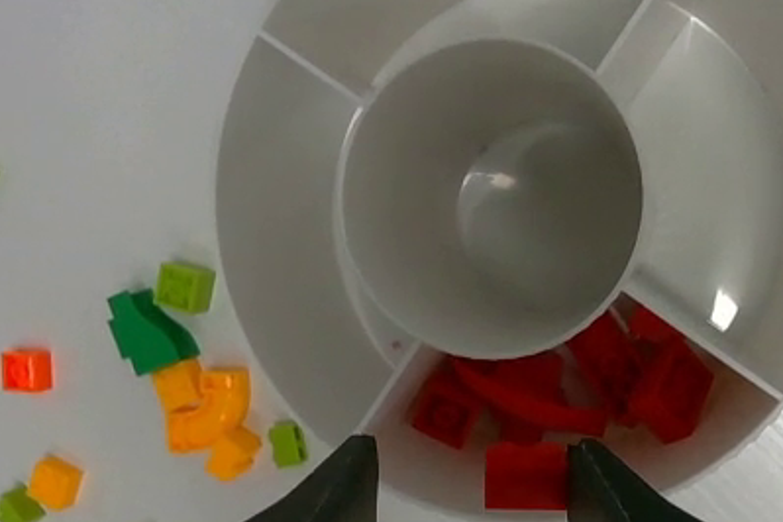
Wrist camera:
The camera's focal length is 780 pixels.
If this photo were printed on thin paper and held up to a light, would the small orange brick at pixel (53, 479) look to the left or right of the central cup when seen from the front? left
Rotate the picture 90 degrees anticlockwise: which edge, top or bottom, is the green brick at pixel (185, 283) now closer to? bottom
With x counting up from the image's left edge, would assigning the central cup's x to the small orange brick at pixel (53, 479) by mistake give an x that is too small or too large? too large
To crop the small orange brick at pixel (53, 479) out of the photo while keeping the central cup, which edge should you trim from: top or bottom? bottom
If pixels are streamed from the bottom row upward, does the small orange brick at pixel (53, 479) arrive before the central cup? yes
